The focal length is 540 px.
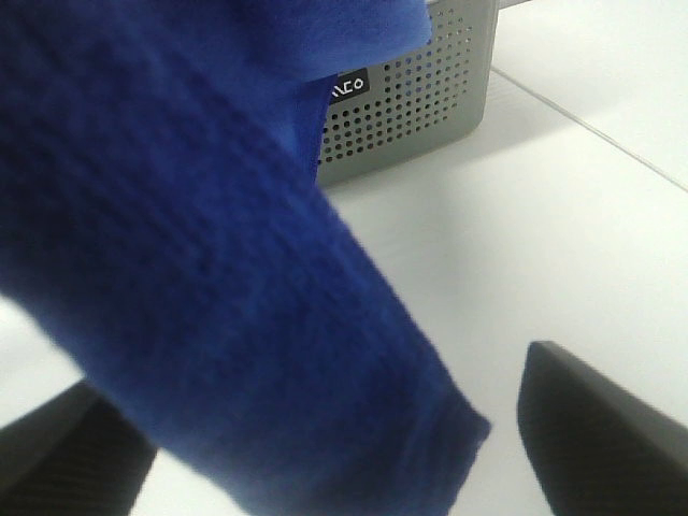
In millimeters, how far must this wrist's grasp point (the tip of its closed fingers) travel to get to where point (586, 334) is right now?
292

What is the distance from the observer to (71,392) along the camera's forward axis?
0.09 metres

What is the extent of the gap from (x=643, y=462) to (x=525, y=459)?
0.840 ft

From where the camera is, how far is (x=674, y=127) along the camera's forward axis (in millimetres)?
514

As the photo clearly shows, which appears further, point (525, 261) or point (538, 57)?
point (538, 57)

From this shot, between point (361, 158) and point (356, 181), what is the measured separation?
0.082 ft

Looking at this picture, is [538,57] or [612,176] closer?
[612,176]

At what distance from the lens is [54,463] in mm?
75

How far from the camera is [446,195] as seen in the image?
48.5 centimetres

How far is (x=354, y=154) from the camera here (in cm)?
49.4

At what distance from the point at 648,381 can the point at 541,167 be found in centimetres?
22.4

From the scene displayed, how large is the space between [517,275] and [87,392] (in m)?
0.36

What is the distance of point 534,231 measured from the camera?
0.44 metres

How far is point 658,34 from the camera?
0.65 meters

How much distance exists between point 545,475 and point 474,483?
21.5 cm

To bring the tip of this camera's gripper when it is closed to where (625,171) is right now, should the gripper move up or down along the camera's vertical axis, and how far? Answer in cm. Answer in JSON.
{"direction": "up", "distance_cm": 9.1}

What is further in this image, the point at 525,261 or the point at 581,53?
the point at 581,53

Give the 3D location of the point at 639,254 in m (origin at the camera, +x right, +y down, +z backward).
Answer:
(0.221, 0.011, -0.407)

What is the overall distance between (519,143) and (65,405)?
504mm

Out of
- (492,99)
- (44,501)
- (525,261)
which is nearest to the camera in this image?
(44,501)

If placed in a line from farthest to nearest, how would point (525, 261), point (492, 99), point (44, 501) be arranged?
point (492, 99) > point (525, 261) > point (44, 501)

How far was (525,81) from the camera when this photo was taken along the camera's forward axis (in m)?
0.61

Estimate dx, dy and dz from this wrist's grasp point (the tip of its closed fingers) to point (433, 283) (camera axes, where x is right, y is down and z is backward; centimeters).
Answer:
(6.8, 0.2, -29.1)

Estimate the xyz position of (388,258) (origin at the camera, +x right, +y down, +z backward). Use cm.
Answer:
(3.6, 1.6, -43.7)

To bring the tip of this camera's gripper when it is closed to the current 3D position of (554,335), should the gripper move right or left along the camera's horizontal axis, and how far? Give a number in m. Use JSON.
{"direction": "right", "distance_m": 0.141}

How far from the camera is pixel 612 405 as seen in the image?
0.09 meters

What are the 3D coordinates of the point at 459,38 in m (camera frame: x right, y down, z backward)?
(0.097, -0.169, -0.454)
